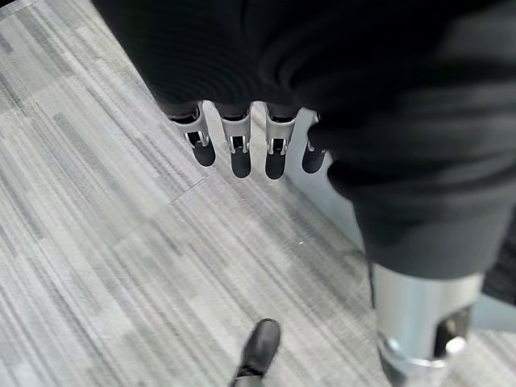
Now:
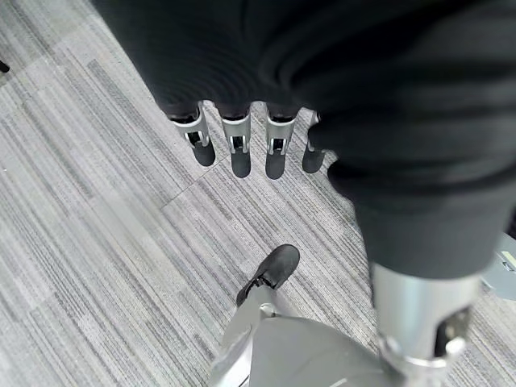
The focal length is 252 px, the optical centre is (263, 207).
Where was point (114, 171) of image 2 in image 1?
[67, 212]
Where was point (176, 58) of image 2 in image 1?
on the gripper
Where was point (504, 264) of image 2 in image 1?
hidden
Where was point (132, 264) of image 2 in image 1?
[76, 305]
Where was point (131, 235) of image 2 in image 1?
[77, 275]
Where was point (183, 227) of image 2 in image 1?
[132, 265]
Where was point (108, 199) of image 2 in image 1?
[58, 239]
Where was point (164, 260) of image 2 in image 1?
[110, 300]
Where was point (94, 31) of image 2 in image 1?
[63, 88]
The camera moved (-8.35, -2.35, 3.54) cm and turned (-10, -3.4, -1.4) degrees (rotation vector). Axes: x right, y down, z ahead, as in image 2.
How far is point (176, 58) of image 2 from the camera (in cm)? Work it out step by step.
Same point in image 1: it moves with the camera, so can't triangulate
Depth: about 7.2 cm
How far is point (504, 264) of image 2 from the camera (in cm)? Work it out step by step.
Same point in image 1: hidden, so can't triangulate
Depth: about 48.0 cm
